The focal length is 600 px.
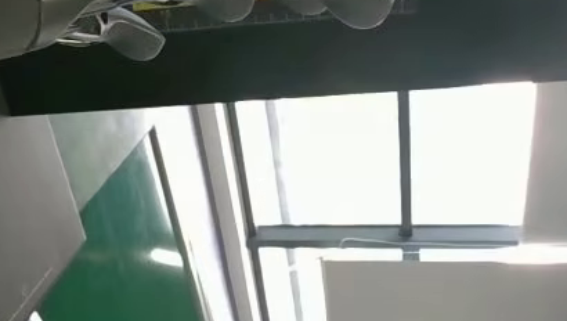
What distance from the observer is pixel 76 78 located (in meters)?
0.421

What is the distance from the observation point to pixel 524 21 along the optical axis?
358 mm

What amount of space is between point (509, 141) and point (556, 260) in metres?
0.422

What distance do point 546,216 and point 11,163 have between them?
1.867 m

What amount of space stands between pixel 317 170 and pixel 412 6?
1943 mm

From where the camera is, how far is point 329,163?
7.483 ft

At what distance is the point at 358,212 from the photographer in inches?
92.91

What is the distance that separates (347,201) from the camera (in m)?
2.344

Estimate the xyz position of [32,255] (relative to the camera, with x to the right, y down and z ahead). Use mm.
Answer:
(-202, 76, 465)

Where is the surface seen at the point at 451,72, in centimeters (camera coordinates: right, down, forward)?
(10.3, -5.4, 37.9)

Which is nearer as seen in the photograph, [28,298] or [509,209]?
[28,298]

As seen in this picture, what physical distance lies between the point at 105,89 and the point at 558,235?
1.894 meters

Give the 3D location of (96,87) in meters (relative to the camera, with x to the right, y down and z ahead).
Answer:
(-0.136, -0.052, 0.423)

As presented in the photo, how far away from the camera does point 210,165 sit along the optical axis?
2.062m

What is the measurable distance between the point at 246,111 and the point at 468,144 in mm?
794

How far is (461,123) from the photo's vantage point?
6.987 ft

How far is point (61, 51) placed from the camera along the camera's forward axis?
0.413m

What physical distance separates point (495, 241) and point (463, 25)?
2.038 metres

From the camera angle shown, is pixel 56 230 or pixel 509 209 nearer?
pixel 56 230

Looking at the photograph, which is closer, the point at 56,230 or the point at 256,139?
the point at 56,230

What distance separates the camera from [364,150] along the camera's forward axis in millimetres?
2231
